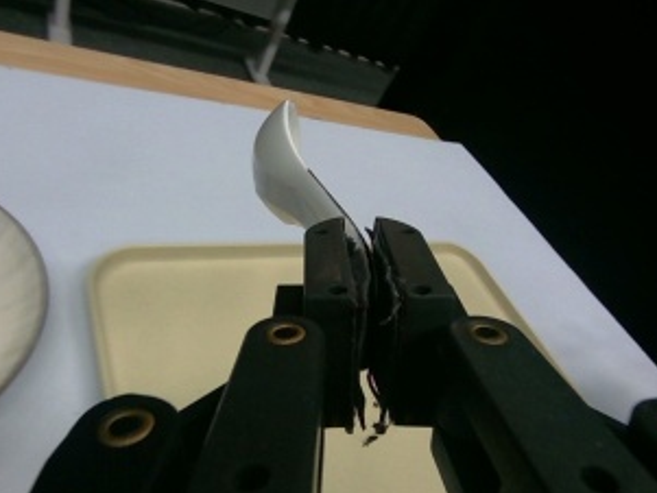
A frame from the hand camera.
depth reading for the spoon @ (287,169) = 143 millimeters
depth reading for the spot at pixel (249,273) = 356 millimeters
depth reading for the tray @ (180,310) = 306 millimeters
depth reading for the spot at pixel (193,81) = 551 millimeters
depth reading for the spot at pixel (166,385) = 268 millimeters
